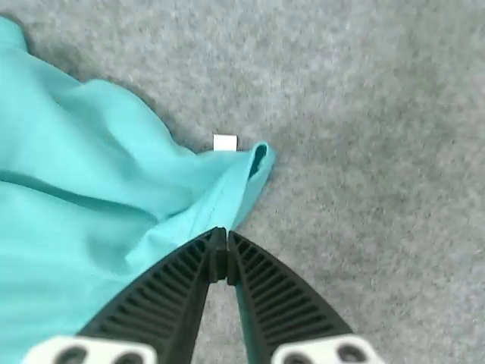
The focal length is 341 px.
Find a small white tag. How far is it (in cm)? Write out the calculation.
Pixel: (225, 143)
Edge pixels: (212, 141), (237, 143)
Size in pixels = sqrt((237 - 212)^2 + (143 - 141)^2) = 25 px
Real size ≈ 1.5 cm
Distance = focal length * real size / size in pixels = 341 * 1.5 / 25 = 20.5 cm
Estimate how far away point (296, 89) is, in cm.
20.2
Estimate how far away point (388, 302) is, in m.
0.230
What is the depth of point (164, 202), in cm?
18.6
